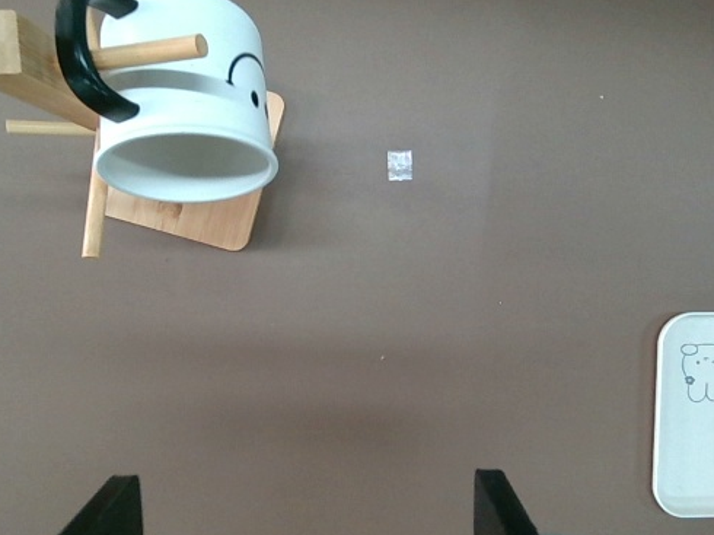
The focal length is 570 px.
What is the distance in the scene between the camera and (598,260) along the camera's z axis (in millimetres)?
586

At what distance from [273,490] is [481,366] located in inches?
9.94

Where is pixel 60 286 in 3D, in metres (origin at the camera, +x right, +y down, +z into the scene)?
(-0.299, 0.019, 0.562)

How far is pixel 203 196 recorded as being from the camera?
350 millimetres

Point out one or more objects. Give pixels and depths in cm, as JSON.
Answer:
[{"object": "wooden stand", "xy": [8, 45], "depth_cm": 22.5}, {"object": "small white scrap", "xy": [401, 166], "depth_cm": 57.1}]

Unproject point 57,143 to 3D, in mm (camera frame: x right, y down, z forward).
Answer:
(-298, -123, 554)

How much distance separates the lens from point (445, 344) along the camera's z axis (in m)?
0.58

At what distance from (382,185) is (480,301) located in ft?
0.51

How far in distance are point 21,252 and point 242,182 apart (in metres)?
0.35

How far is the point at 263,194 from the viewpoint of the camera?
566mm

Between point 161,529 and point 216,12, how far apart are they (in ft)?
1.70

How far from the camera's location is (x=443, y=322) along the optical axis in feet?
1.91

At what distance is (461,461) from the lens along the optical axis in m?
0.59

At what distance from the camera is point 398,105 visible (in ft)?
1.86

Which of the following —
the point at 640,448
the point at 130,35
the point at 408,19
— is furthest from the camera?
the point at 640,448

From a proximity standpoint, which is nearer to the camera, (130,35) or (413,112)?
(130,35)

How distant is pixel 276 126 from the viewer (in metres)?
0.55

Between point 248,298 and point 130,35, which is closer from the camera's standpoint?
point 130,35
